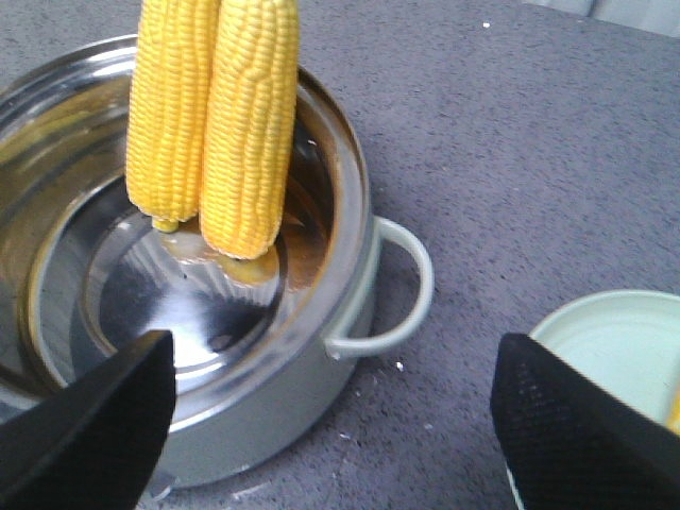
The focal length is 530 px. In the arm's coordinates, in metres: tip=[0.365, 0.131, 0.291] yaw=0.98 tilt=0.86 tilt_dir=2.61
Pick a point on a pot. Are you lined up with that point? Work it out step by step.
Pot: at (79, 298)
Going straight down, the gripper lands at: (357, 466)
Offset right in the picture ≈ -0.178 m
Offset up in the picture ≈ 0.097 m
Picture right, in the arm's axes = (cos(yaw), sin(yaw)) = (cos(0.98), sin(0.98)) = (0.557, 0.830)
Picture up, in the arm's axes = (-sin(yaw), cos(yaw)) = (-0.830, 0.557)
Move = offset right × picture right + offset up × picture up = -0.178 × (0.557, 0.830) + 0.097 × (-0.830, 0.557) = (-0.180, -0.094) m
Goal = tip + move = (0.365, 0.131) + (-0.180, -0.094) = (0.185, 0.037) m
Distance to move = √((-0.180)² + (-0.094)²) = 0.203 m
Lined up (within 0.02 m)? 0.203 ≥ 0.02, so no
